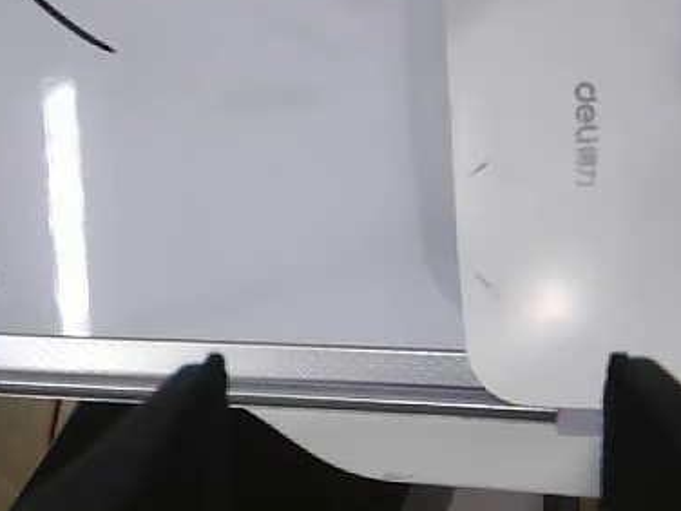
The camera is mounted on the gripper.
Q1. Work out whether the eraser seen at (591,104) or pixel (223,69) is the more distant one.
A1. The farther one is pixel (223,69).

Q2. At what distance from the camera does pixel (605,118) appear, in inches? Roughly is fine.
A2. I'd estimate 7 in.

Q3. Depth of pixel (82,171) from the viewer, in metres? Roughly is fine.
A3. Close to 0.26 m.

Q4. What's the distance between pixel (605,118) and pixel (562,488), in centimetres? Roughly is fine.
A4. They're about 12 cm apart.

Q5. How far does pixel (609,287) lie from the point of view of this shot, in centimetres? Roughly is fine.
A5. Roughly 19 cm from the viewpoint.

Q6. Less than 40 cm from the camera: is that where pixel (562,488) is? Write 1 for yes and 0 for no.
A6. 1

